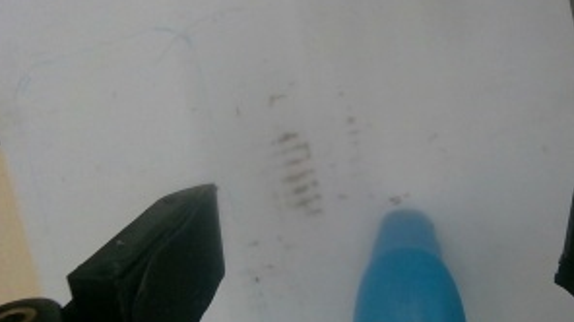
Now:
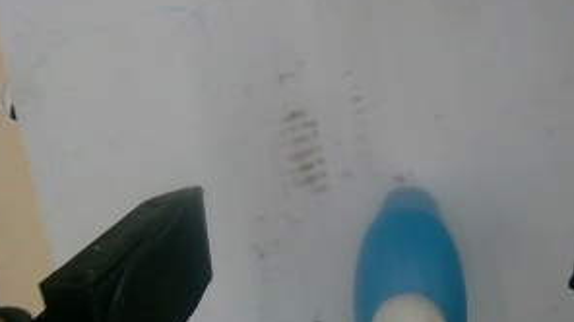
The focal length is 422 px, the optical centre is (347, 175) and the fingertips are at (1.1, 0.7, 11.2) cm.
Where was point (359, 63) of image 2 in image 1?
[352, 83]
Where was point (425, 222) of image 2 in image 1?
[425, 261]
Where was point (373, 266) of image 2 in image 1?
[372, 309]
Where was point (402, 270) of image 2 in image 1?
[403, 316]
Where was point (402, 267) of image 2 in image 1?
[403, 313]
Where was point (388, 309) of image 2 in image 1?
out of view
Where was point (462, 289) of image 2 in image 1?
out of view
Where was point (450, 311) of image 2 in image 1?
out of view
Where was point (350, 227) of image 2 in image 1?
[345, 250]
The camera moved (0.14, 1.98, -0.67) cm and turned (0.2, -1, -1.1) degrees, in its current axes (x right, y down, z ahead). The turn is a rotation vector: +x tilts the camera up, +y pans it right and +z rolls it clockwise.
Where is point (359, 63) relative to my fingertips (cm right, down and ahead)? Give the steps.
Match in image 1: (352, 83)
Lens distortion: small
Without the rotation = (352, 83) rotated by (-0.2, 1, 1.1) degrees = (361, 85)
Disparity in y = 85 - 63 = 22 px
Pixels from centre = 85 - 175 = -90 px
Depth = (focal length * move down - pixels from centre * move ahead) / disparity = (422 * 1.98 - (-90) * (-0.67)) / 22 = (835.56 - 60.3) / 22 = 775.26 / 22 = 35.2 cm
Right of the camera = (x - centre x) * depth / focal length = (359 - 347) * 35.2 / 422 = 1.0 cm
Down from the camera = (y - centre y) * depth / focal length = (63 - 175) * 35.2 / 422 = -9.3 cm
Offset = (right, down, depth) - fingertips = (1.0, -9.3, 35.2) - (1.1, 0.7, 11.2) = (-0.1, -10.0, 24.0) cm
Between the fingers? no
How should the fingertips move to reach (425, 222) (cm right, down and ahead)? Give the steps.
Match in image 1: (425, 261)
Lens distortion: small
Without the rotation = (425, 261) rotated by (-0.2, 1, 1.1) degrees = (431, 264)
Disparity in y = 264 - 222 = 42 px
Pixels from centre = 264 - 175 = 89 px
Depth = (focal length * move down - pixels from centre * move ahead) / disparity = (422 * 1.98 - 89 * (-0.67)) / 42 = (835.56 - (-59.63)) / 42 = 895.19 / 42 = 21.3 cm
Right of the camera = (x - centre x) * depth / focal length = (425 - 347) * 21.3 / 422 = 3.9 cm
Down from the camera = (y - centre y) * depth / focal length = (222 - 175) * 21.3 / 422 = 2.4 cm
Offset = (right, down, depth) - fingertips = (3.9, 2.4, 21.3) - (1.1, 0.7, 11.2) = (2.8, 1.7, 10.1) cm
Between the fingers? no
